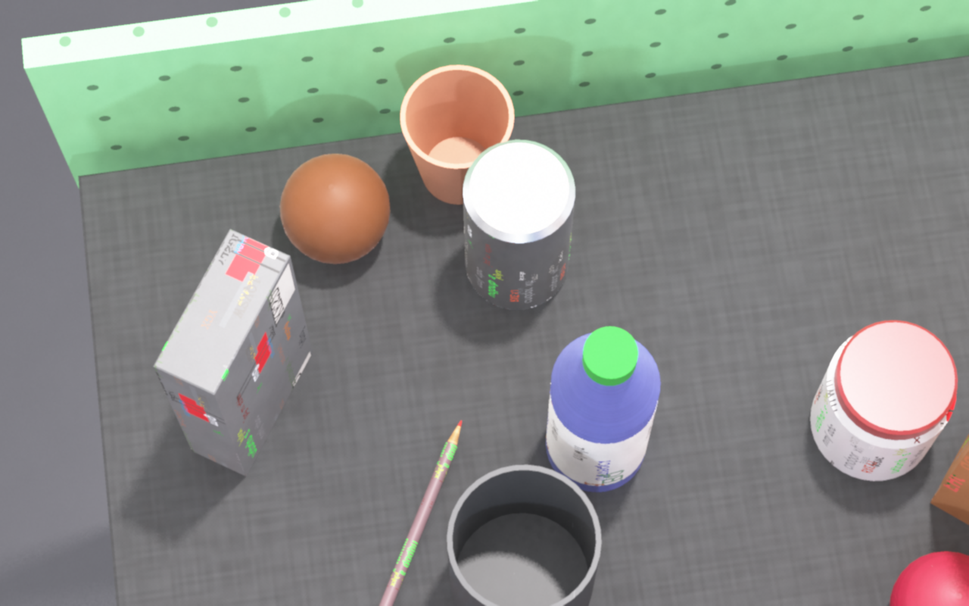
### the can, width
(1) 0.10 metres
(2) 0.04 metres
(3) 0.06 metres
3

### How about the jar, does it exceed 0.1 metres across?
(1) Yes
(2) No
2

### From this vantage point, how far off is the jar?
(1) 1.25 metres
(2) 2.72 metres
1

### Which is the more distant of the cup near x=453, y=125 and the bottle?
(1) the bottle
(2) the cup
2

